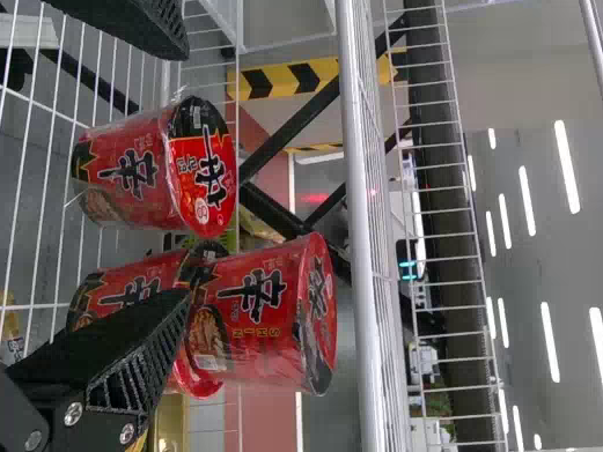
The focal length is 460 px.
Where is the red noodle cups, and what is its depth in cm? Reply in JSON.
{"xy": [157, 165], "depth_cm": 37.7}
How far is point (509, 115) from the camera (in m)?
2.181
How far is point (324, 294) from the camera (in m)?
0.422
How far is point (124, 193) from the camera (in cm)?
38.9
